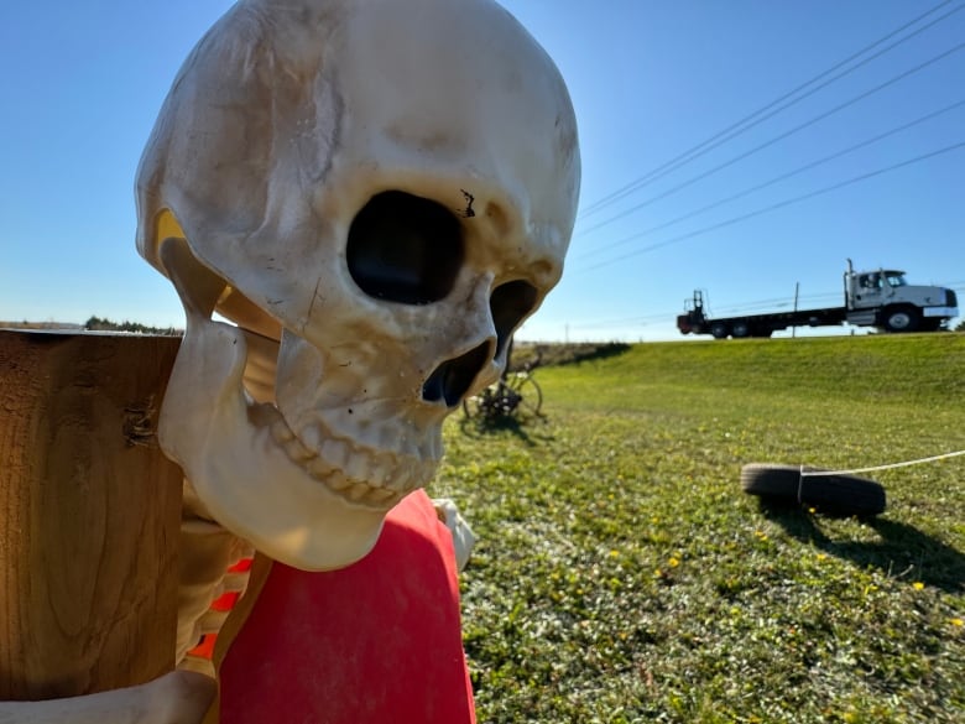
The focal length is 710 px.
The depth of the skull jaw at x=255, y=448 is 23 centimetres.
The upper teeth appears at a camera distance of 22 centimetres.
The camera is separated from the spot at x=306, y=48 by 23 centimetres.
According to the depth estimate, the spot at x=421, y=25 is 22 centimetres from the camera.
